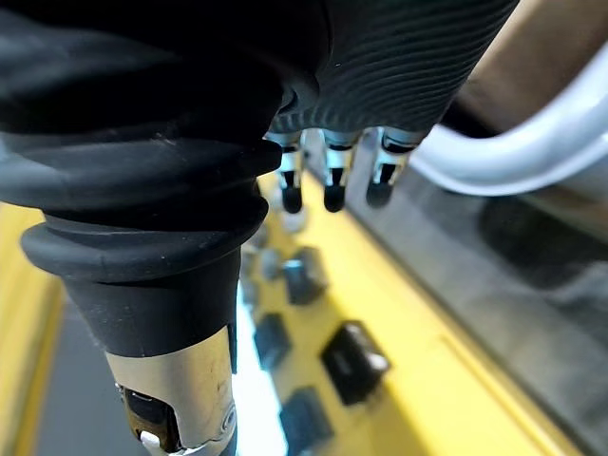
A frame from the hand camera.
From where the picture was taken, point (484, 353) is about 54 cm away.
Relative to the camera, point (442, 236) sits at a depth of 63 cm.
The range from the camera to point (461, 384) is 41 cm.
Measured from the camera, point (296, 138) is 13 cm away.
